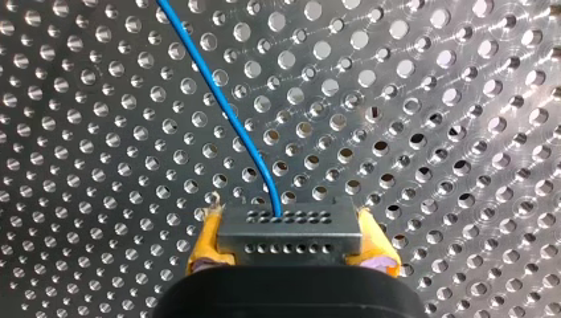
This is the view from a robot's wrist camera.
(1) Need depth of the grey connector seen at 287,232 from the camera. Give it in cm. Reply in plain English.
Solution: From the viewpoint of this photo, the grey connector seen at 287,232 is 11.3 cm away.
(2) Need depth of pixel 473,282 from the camera. Give it in cm. Reply in plain English.
Solution: From the viewpoint of this photo, pixel 473,282 is 24.5 cm away.
(3) Need depth of pixel 387,292 from the camera. Give it in cm. Reply in plain English.
Solution: From the viewpoint of this photo, pixel 387,292 is 8.0 cm away.
(4) Need depth of pixel 364,174 from the camera. Give it in cm. Reply in plain English.
Solution: From the viewpoint of this photo, pixel 364,174 is 23.3 cm away.
(5) Need depth of pixel 266,288 from the camera. Give it in cm. Reply in plain English.
Solution: From the viewpoint of this photo, pixel 266,288 is 8.0 cm away.
(6) Need depth of pixel 191,28 from the camera. Give it in cm. Reply in plain English.
Solution: From the viewpoint of this photo, pixel 191,28 is 22.2 cm away.
(7) Is pixel 347,20 more distant from the camera than 30 cm? Answer yes or no.
Solution: no
(8) Depth of pixel 439,21 from the viewer, in cm? Reply in plain English.
Solution: In this image, the depth of pixel 439,21 is roughly 20.0 cm.
